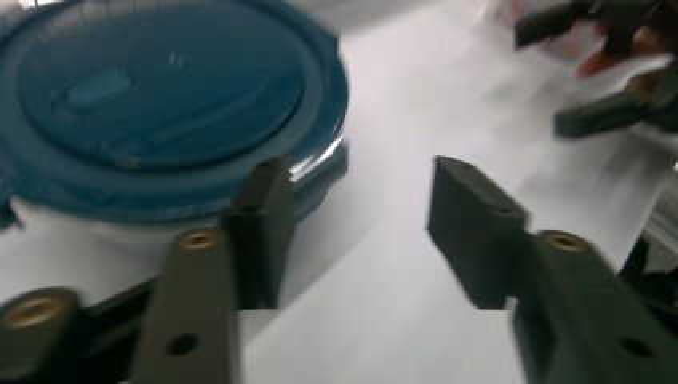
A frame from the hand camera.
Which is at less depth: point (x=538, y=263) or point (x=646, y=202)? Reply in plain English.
Point (x=538, y=263) is nearer the lens.
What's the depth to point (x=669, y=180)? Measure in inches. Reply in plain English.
The camera is 10.6 inches from point (x=669, y=180).
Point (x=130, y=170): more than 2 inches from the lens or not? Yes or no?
Yes.
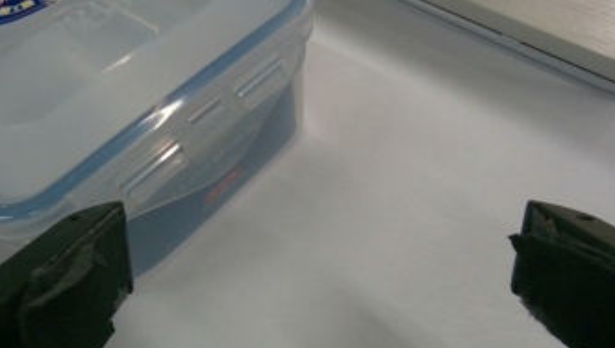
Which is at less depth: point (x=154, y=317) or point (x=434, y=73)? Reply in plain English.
Point (x=154, y=317) is nearer the lens.
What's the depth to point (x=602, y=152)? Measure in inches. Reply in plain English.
The camera is 7.0 inches from point (x=602, y=152).
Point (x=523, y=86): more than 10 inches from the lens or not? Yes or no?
No.
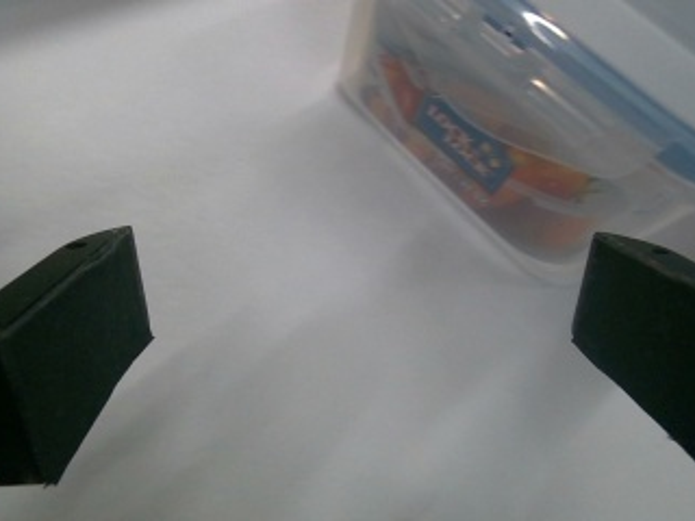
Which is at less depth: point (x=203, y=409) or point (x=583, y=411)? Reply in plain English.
Point (x=203, y=409) is nearer the lens.
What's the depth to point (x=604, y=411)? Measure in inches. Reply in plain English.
The camera is 5.4 inches from point (x=604, y=411).
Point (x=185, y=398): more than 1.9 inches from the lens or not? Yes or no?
Yes.
